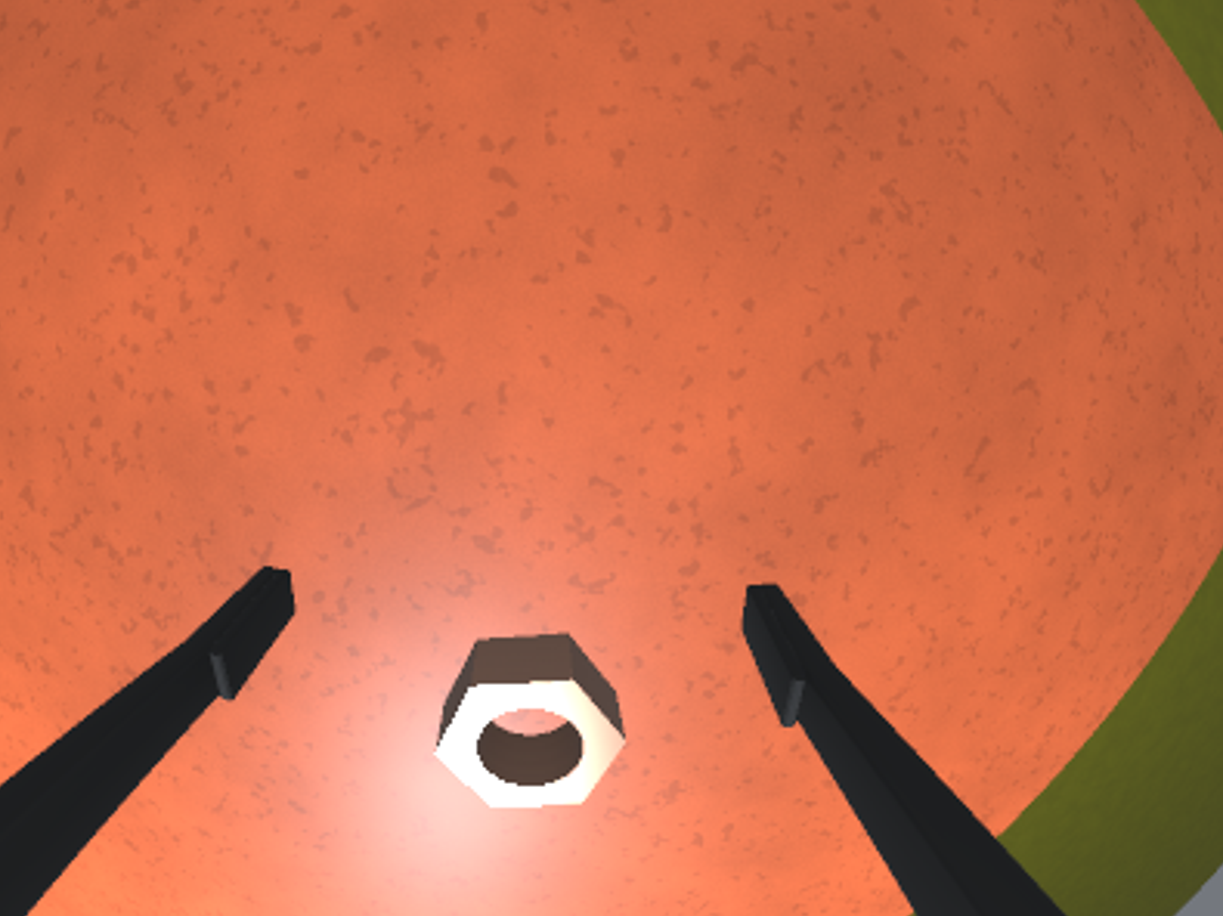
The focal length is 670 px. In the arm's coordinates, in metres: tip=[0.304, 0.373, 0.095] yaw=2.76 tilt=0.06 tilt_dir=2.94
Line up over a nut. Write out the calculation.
Nut: at (530, 756)
Going straight down, the gripper lands at: (515, 545)
Error right in the image: about 0.003 m
Error up in the image: about -0.056 m
Image right, in the arm's axes = (cos(yaw), sin(yaw)) = (cos(2.76), sin(2.76)) = (-0.928, 0.372)
Image up, in the arm's axes = (-sin(yaw), cos(yaw)) = (-0.372, -0.928)
Move = error right * image right + error up * image up = 0.003 * (-0.928, 0.372) + (-0.056) * (-0.372, -0.928) = (0.018, 0.053) m
Goal = tip + move = (0.304, 0.373) + (0.018, 0.053) = (0.322, 0.426) m
Distance to move = sqrt(0.018^2 + 0.053^2) = 0.056 m
Already lined up (within 0.02 m)? 0.056 >= 0.02, so no
